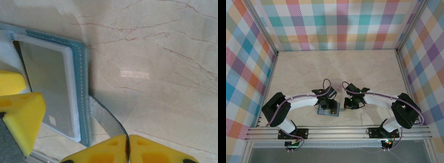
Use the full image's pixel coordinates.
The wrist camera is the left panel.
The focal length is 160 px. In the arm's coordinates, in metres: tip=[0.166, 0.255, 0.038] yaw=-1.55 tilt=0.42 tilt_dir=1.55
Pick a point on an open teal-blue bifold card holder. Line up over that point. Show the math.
Open teal-blue bifold card holder: at (83, 78)
Spot straight below the gripper: (144, 113)
Gap right in the picture ≈ -0.046 m
Gap up in the picture ≈ 0.024 m
Picture right, in the arm's axes = (cos(yaw), sin(yaw)) = (cos(-1.55), sin(-1.55)) = (0.021, -1.000)
Picture up, in the arm's axes = (-sin(yaw), cos(yaw)) = (1.000, 0.021)
Move = gap right * picture right + gap up * picture up = -0.046 * (0.021, -1.000) + 0.024 * (1.000, 0.021) = (0.023, 0.047) m
Goal = tip + move = (0.166, 0.255) + (0.023, 0.047) = (0.189, 0.302) m
Distance to move = sqrt(0.023^2 + 0.047^2) = 0.052 m
Lined up to begin with (within 0.02 m)? 0.052 >= 0.02, so no
